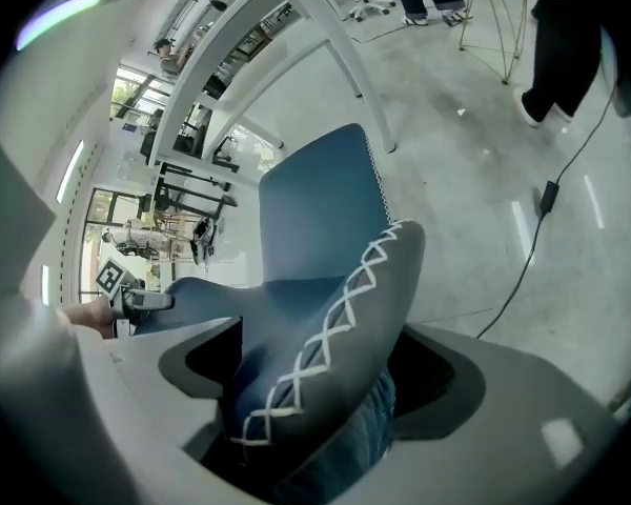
Query: In terms of distance from the camera, does the point at (313, 177) exceed the point at (381, 166)? True or false?
Result: false
Query: Give me the depth of the point at (201, 273). Round it.
Result: 2.02m.
Query: From this vantage point, how far off is the point at (426, 266)? Round it.
Result: 0.58m or so.
Query: Between the point at (426, 266) and the point at (201, 273), what's the distance? Round it.
Result: About 2.57m.
Query: Checking: how far is the point at (379, 206) from my camera right now? Round it.
Result: The point at (379, 206) sits about 0.29m away.
Query: Please tell me whether the point at (379, 199) or the point at (387, 126) is farther from the camera.
Result: The point at (387, 126).
